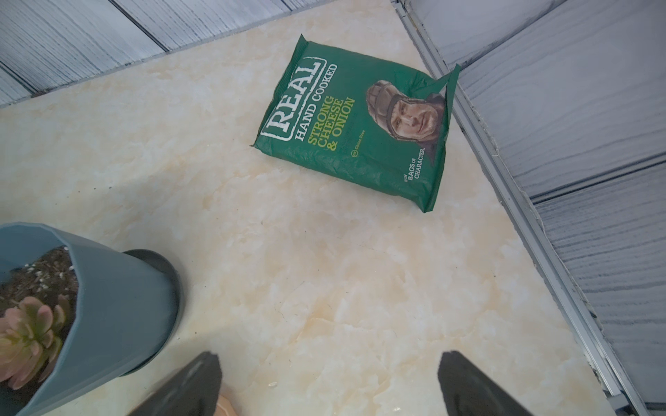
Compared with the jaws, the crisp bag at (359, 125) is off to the right.
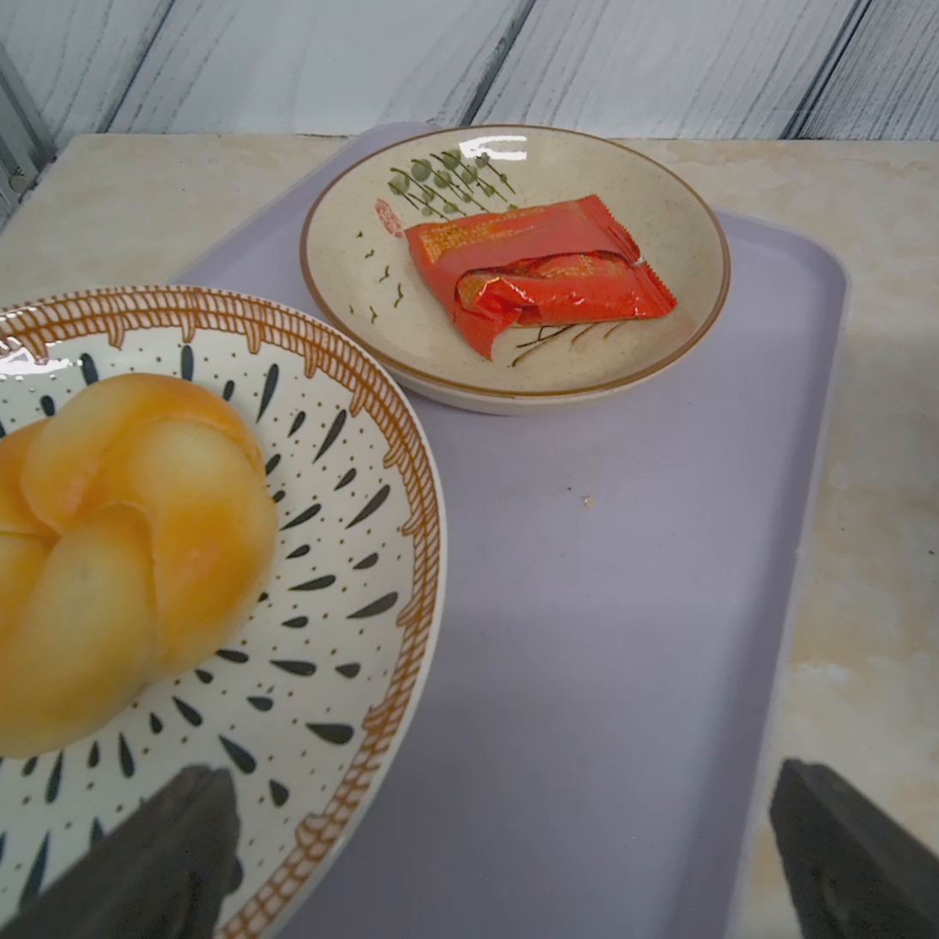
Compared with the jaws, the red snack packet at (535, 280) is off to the right.
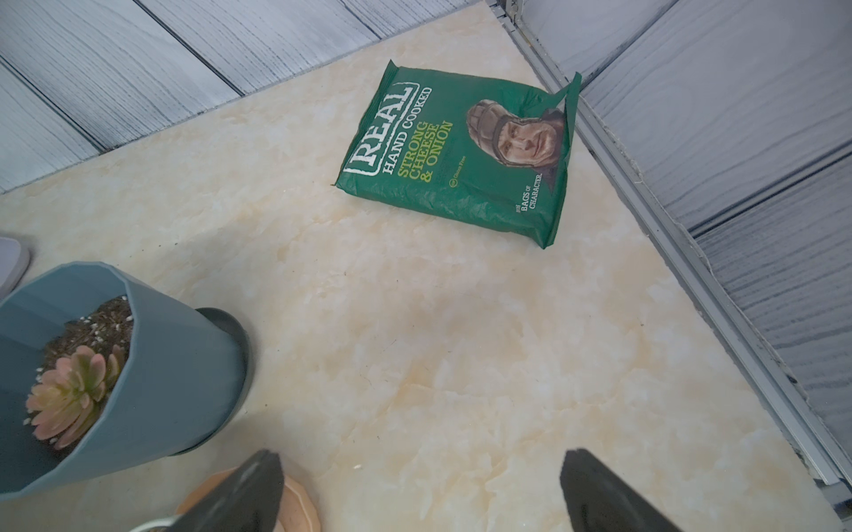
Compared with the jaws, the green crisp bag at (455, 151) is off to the right.
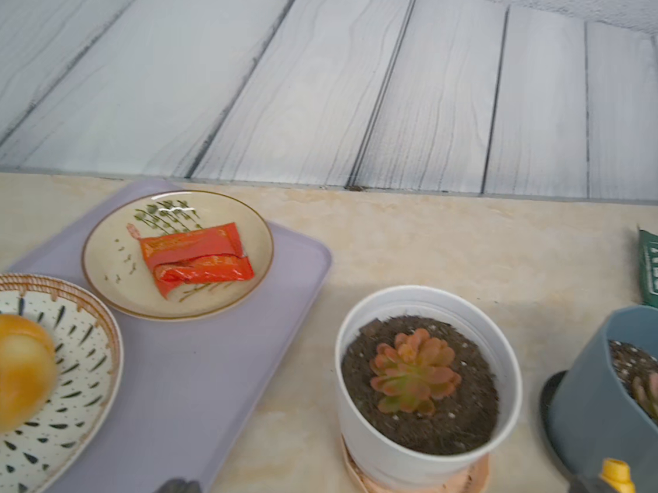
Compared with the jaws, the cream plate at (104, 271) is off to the left.
